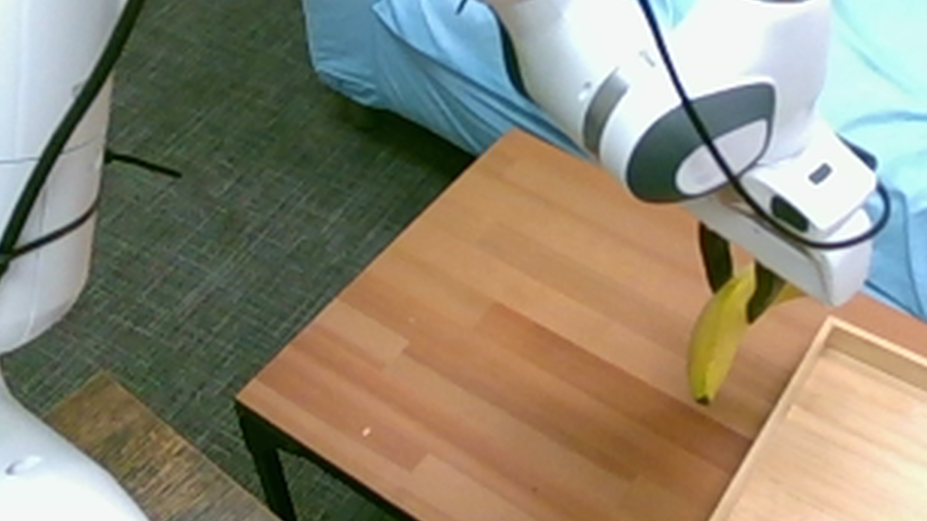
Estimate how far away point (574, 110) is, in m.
0.790
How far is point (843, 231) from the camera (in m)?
0.853
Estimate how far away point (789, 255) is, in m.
0.901
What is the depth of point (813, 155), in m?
0.851
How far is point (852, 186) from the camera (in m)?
0.843
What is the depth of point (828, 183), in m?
0.843
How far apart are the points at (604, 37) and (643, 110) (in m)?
0.065
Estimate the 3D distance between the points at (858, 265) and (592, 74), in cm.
25.4
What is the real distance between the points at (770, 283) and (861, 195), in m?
0.138
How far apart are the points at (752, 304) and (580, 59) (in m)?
0.313
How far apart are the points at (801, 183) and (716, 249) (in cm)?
16.2
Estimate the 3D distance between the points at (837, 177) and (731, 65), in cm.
14.8
